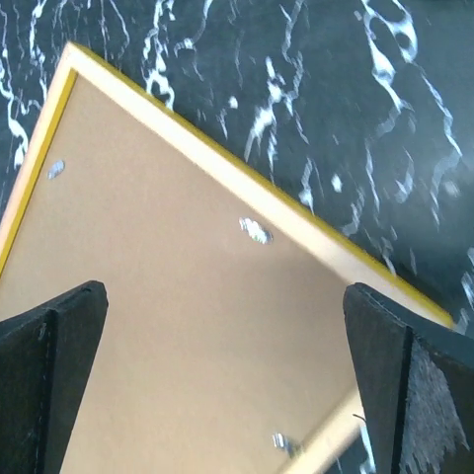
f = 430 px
the brown backing board at (221, 369) forward separation from the gripper tips along the gripper's pointing direction (cm) = 4.5
lateral correction for the brown backing board at (221, 369) (cm; count right as positive) = -0.8
